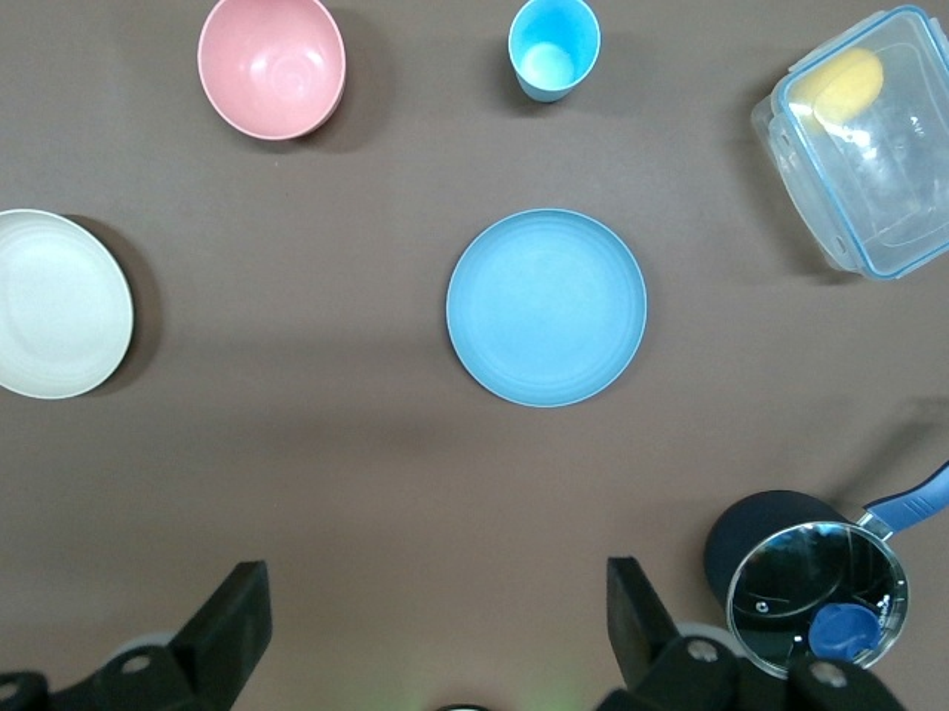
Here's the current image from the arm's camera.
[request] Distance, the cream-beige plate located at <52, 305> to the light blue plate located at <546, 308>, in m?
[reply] Looks like 0.52 m.
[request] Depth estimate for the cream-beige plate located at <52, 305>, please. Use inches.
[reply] Maybe 24 in.
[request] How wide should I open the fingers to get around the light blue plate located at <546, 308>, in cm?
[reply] 21 cm
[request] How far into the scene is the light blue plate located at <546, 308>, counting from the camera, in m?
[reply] 0.60 m from the camera.
